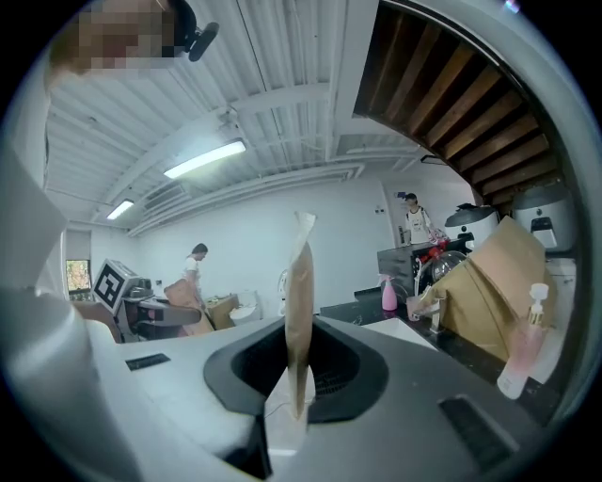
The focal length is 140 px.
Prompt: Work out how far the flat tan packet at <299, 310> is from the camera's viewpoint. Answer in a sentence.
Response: I'd estimate 0.08 m.

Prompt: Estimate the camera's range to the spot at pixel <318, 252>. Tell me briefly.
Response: Depth: 2.58 m.

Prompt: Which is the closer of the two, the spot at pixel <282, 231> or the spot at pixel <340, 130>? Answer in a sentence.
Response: I'd say the spot at pixel <340, 130>.

